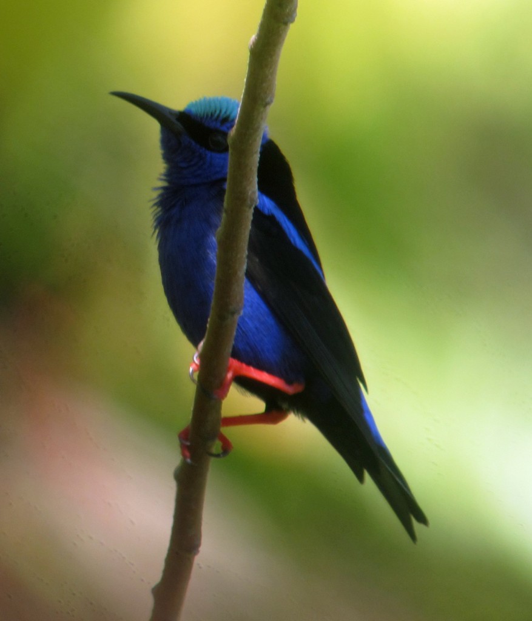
Q1. What's the camera depth reading for the bird near [273, 290]?
1) 153 millimetres
2) 353 millimetres
3) 537 millimetres
4) 233 millimetres
A1. 4

Q2. For this image, is the spot at pixel [452, 111] less than 600 millimetres away from the camera?
1) Yes
2) No
A2. 1

Q3. Estimate the distance between the camera and the spot at pixel [475, 496].
1) 229 millimetres
2) 419 millimetres
A3. 1

Q4. Is the gap between the camera and the spot at pixel [476, 292] smaller than 100 millimetres?
1) Yes
2) No
A4. 2

